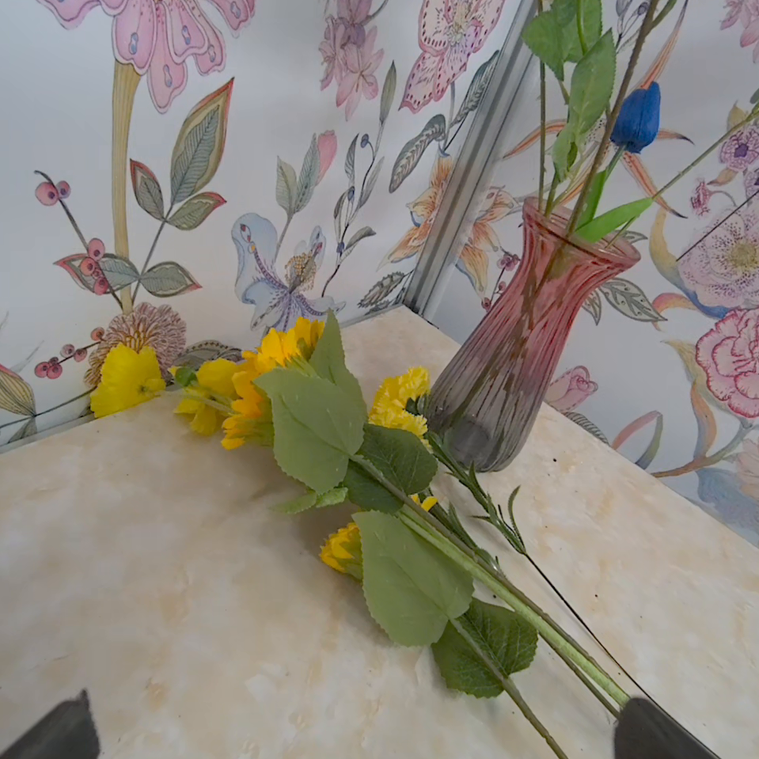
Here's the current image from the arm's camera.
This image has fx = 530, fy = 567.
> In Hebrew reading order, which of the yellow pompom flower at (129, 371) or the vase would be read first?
the vase
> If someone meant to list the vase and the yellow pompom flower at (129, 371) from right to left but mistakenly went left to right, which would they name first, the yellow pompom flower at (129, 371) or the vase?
the yellow pompom flower
